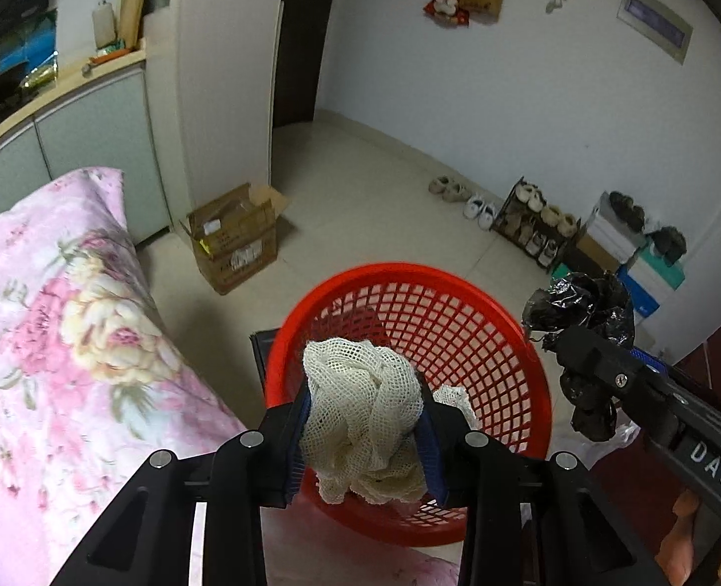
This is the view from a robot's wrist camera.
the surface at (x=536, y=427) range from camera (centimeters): 19
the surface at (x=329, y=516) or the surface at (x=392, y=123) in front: surface at (x=329, y=516)
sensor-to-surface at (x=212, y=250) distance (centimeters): 83
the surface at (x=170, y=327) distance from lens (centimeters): 87
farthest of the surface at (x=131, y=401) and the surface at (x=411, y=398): surface at (x=131, y=401)
